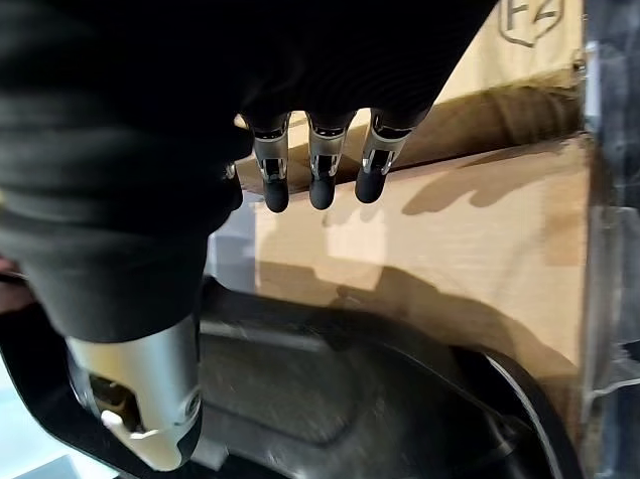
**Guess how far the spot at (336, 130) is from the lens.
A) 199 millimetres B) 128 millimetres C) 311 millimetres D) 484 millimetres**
B

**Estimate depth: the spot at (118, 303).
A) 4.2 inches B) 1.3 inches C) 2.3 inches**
C

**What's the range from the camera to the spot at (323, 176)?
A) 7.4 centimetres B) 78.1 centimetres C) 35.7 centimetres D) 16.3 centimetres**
D

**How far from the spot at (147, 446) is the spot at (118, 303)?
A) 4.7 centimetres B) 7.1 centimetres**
A

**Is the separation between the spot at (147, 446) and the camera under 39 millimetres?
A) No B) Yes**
A

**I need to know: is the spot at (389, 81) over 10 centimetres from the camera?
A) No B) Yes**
A

